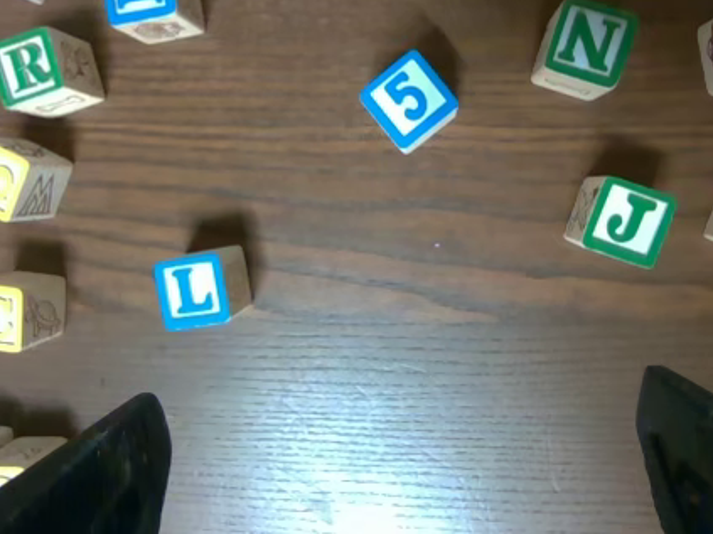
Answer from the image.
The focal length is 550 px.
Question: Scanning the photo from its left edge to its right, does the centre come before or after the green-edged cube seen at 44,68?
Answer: After.

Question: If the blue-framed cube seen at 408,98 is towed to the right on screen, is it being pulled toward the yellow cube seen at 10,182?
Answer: No.

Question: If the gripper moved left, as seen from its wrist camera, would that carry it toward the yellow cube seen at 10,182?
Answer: Yes.

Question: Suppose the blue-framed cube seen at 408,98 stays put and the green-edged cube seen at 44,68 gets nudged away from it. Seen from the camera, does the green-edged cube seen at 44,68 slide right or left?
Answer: Left.

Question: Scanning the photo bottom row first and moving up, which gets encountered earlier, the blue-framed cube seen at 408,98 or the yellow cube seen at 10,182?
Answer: The yellow cube.

